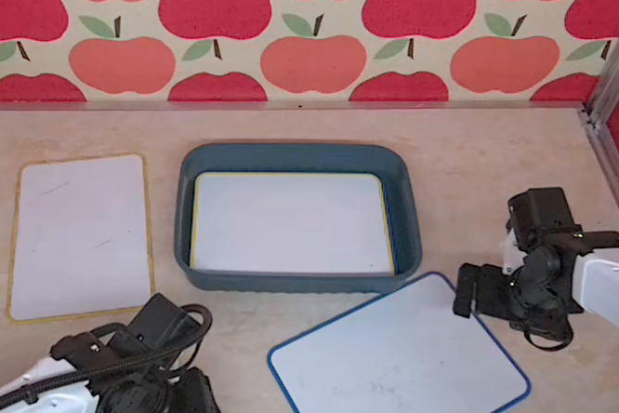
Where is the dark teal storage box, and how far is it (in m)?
(275, 219), 1.051 m
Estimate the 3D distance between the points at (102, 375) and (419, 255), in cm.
52.0
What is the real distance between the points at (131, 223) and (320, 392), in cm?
39.0
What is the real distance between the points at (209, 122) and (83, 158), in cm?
22.9
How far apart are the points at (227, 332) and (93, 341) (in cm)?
34.5
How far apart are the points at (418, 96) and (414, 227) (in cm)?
37.2
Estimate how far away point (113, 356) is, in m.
0.641
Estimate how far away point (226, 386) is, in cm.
90.6
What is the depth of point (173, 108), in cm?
126.2
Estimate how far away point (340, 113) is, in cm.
122.9
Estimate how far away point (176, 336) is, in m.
0.693
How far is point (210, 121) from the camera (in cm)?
121.3
